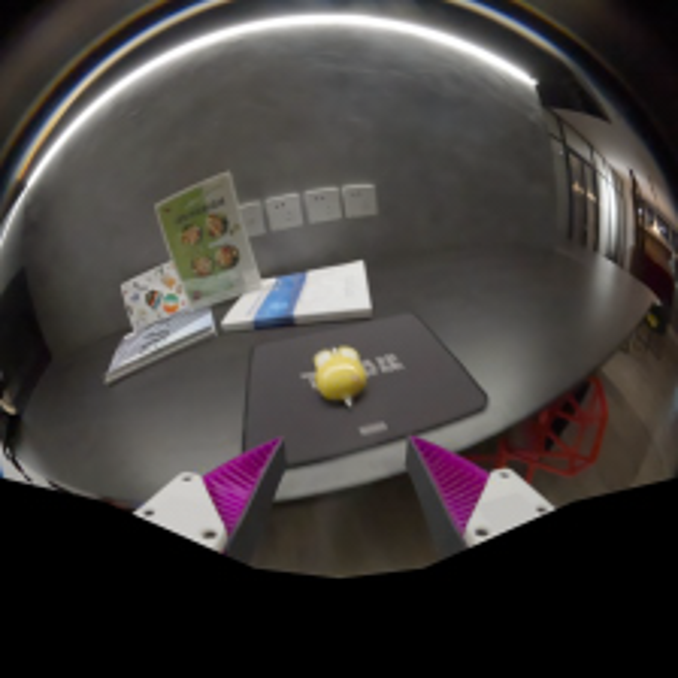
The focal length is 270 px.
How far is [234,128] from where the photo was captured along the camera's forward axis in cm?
47.5

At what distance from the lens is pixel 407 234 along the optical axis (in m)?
0.736

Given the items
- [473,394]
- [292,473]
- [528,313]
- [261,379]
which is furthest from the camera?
[528,313]

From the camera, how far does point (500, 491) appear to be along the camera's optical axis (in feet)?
0.247

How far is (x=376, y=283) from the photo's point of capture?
24.75 inches

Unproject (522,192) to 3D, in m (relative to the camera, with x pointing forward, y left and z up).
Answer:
(0.719, -0.714, 0.571)

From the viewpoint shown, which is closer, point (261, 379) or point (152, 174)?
point (261, 379)

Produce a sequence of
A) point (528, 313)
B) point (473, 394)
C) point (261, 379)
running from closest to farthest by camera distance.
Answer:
point (473, 394) < point (261, 379) < point (528, 313)

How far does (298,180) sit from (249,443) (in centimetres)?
62.1

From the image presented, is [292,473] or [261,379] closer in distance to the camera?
[292,473]

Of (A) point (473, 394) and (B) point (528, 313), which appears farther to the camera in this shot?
(B) point (528, 313)

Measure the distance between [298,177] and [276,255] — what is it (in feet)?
0.737

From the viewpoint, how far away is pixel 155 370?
1.396 feet

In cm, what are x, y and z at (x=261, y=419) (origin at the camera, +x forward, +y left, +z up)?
(30.4, 9.5, -9.9)

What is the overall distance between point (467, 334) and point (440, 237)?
0.486m

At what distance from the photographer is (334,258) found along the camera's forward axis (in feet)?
2.390

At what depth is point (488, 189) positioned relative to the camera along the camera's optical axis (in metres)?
0.699

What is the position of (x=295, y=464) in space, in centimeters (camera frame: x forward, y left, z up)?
(24.7, 4.5, -12.9)

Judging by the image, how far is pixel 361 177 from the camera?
0.624 metres

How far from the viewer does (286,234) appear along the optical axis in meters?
0.663

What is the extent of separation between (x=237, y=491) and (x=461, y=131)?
38.83 inches

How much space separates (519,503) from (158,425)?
16.35 inches

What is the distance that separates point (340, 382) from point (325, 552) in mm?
988
